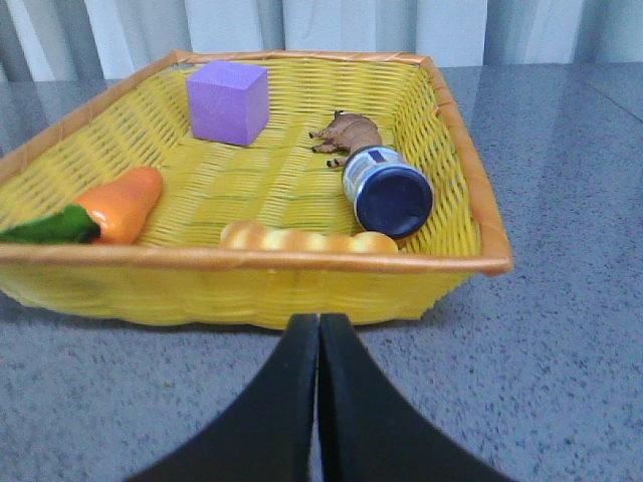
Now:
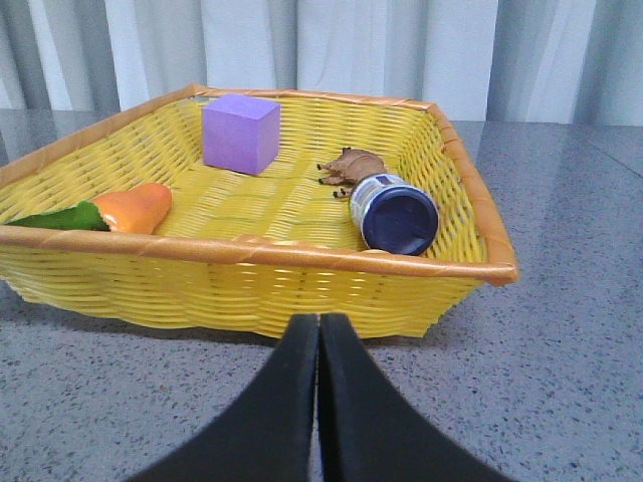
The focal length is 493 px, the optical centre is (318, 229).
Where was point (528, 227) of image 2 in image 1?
[526, 187]
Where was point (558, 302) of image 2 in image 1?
[554, 270]
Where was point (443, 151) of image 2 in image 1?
[437, 114]
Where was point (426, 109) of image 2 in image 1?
[420, 64]
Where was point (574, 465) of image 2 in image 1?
[568, 442]
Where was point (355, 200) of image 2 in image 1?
[348, 176]
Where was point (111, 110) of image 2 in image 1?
[94, 79]
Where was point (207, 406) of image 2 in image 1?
[210, 400]
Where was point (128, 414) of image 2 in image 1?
[135, 415]
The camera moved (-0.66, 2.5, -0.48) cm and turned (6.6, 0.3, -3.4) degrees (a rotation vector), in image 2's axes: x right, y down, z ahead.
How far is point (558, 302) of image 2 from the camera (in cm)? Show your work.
Match in image 1: (554, 270)
Lens distortion: small
With the camera's turn undone = (554, 270) rotated by (-6.6, -0.3, 3.4) degrees = (550, 342)
Shift in y = 342 - 302 = 40 px
Pixels from centre = 342 - 229 = 113 px
Depth = (focal length · move down - pixels from centre · move ahead) / shift = (493 · 2.5 - 113 · (-0.48)) / 40 = (1232.5 - (-54.24)) / 40 = 1286.74 / 40 = 32.2 cm
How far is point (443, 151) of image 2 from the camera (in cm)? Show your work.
Match in image 1: (437, 114)
Lens distortion: small
With the camera's turn undone = (437, 114) rotated by (-6.6, -0.3, 3.4) degrees = (437, 180)
Shift in y = 180 - 151 = 29 px
Pixels from centre = 180 - 229 = -49 px
Depth = (focal length · move down - pixels from centre · move ahead) / shift = (493 · 2.5 - (-49) · (-0.48)) / 29 = (1232.5 - 23.52) / 29 = 1208.98 / 29 = 41.7 cm
